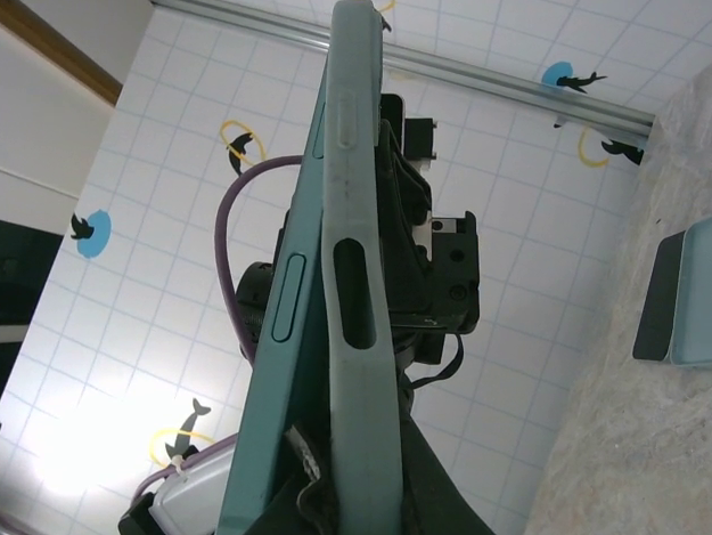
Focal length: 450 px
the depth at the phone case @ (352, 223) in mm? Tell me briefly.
84 mm.

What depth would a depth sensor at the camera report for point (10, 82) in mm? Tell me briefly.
1658 mm from the camera.

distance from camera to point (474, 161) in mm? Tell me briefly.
About 787 mm from the camera.

